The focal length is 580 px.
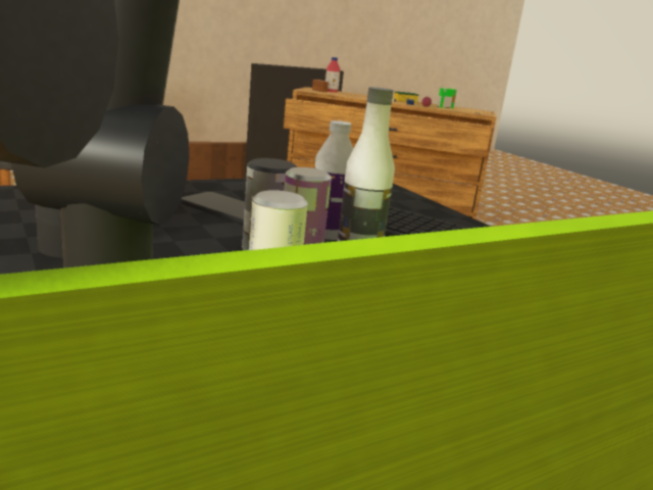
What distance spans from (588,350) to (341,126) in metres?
0.515

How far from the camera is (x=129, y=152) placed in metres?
0.458

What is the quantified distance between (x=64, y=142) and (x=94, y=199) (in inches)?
9.63

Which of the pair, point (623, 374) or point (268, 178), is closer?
point (623, 374)

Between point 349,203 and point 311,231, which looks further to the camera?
point 349,203

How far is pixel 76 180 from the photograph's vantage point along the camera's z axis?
1.540ft

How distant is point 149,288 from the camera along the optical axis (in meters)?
0.217

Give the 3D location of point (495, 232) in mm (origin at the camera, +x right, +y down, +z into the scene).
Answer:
(94, -7, 323)

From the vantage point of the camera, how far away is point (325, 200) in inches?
26.41

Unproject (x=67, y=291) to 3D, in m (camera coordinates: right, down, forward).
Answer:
(-0.090, 0.016, 0.202)

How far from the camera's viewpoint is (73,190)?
47.5cm

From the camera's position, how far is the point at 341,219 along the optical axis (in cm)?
74.1

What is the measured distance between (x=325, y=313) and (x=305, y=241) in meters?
0.410

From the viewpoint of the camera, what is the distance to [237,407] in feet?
0.848

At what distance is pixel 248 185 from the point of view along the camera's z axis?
0.742 m

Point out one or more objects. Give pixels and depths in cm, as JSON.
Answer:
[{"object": "phone", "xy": [216, 205], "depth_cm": 93.7}, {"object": "bottle", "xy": [369, 174], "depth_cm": 69.9}]

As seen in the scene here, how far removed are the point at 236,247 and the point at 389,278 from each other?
53.8 cm

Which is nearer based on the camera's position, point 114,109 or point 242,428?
point 242,428
